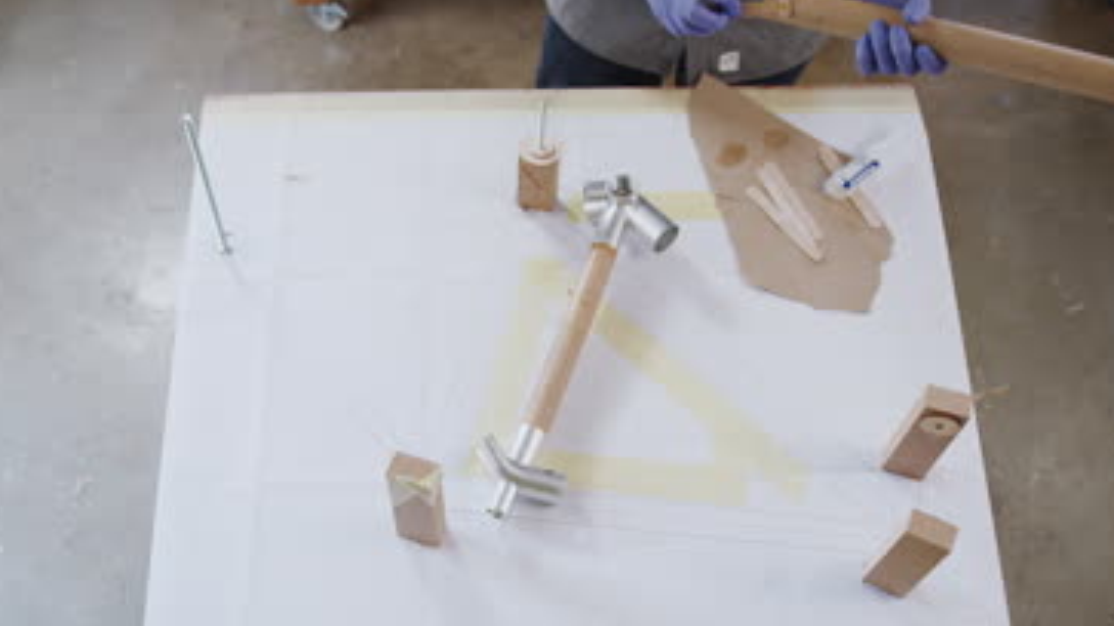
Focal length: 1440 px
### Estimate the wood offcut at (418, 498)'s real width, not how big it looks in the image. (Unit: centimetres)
7.0 centimetres

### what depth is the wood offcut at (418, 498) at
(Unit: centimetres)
187.2 centimetres

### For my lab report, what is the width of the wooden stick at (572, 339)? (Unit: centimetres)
3.7 centimetres

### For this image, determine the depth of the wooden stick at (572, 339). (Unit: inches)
82.7 inches

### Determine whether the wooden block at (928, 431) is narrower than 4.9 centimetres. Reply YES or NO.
NO

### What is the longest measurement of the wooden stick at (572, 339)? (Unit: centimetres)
27.8 centimetres

